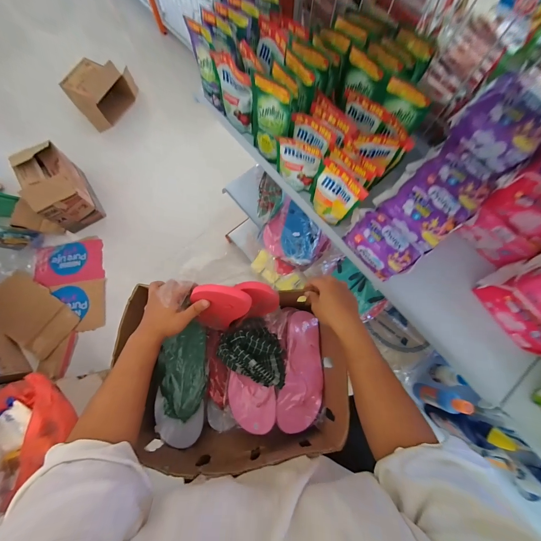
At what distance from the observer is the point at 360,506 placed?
0.797ft

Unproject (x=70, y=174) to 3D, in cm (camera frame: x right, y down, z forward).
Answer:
(-100.6, -48.4, 124.3)

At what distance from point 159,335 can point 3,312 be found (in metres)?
1.482

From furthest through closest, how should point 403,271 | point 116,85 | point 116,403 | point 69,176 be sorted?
point 116,85 > point 69,176 > point 403,271 > point 116,403

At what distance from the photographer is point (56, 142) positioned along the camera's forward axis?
6.298 ft

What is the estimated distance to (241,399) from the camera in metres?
0.507

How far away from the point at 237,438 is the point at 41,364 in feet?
4.037

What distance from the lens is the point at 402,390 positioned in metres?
0.354

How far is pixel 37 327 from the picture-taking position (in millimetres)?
1335

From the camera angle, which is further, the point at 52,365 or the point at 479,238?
the point at 52,365

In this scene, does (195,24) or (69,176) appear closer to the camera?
(195,24)

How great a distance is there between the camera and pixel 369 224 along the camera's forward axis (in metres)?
0.401

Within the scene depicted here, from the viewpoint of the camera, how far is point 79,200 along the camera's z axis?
1270mm

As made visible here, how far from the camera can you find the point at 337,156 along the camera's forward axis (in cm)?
41.3

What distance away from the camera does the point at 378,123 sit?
44.4 centimetres

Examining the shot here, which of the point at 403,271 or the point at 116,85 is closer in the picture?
the point at 403,271

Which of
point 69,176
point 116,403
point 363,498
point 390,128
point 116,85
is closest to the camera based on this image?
point 363,498

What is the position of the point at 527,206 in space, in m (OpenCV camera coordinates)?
(0.391, -0.097, 0.374)

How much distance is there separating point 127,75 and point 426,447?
2.210 meters

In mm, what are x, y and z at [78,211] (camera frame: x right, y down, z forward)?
(-1011, -309, 1297)

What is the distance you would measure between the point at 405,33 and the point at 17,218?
1935 millimetres

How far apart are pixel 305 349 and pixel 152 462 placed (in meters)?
0.350

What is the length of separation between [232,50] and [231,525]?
2.268ft
